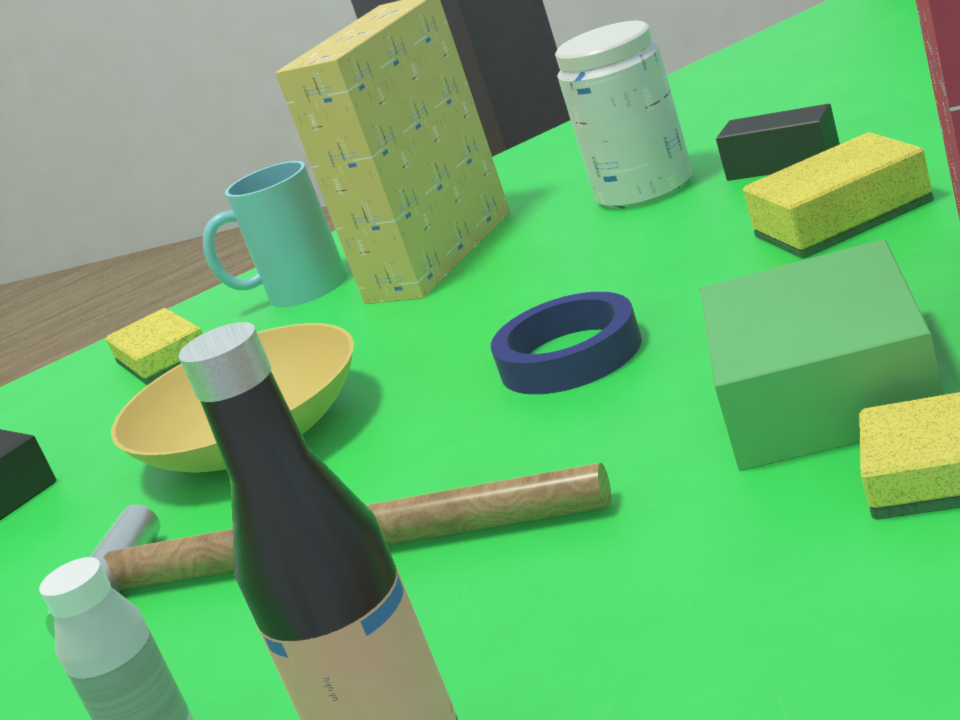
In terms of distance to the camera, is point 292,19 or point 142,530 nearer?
point 142,530

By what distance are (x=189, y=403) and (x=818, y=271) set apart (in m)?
0.48

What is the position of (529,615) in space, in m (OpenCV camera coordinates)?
(0.025, 0.128, 0.738)

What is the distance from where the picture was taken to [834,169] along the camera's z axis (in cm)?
103.7

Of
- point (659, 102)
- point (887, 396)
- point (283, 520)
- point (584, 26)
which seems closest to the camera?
point (283, 520)

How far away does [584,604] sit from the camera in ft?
2.40

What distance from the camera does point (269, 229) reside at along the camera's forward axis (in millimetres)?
1240

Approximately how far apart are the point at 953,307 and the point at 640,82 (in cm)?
37.8

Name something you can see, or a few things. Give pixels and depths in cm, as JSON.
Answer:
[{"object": "bottle", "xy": [108, 648], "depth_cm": 68.8}, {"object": "sponge", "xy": [152, 344], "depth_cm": 121.5}]

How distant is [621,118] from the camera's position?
1.18m

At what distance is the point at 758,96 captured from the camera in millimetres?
1381

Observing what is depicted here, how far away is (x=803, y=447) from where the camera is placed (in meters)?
0.79

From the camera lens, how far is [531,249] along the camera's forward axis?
1.21 metres

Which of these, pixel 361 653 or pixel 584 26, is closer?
pixel 361 653

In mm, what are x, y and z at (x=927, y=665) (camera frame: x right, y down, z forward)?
(187, 127, 613)

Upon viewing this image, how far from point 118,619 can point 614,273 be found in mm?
527

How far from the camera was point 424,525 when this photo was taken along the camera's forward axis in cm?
82.4

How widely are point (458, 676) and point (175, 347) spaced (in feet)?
1.90
